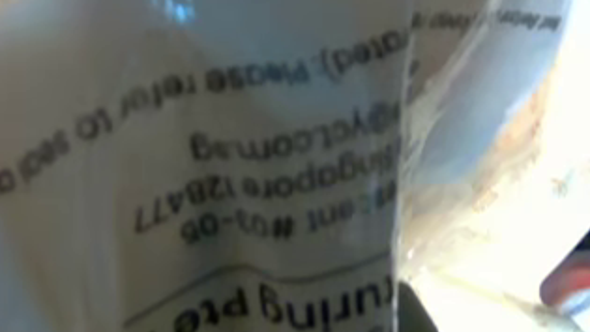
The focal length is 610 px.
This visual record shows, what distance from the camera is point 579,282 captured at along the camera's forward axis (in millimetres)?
399

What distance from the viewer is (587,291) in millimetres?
392

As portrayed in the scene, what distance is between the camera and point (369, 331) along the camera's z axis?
7.0 cm

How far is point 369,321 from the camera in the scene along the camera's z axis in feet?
0.229
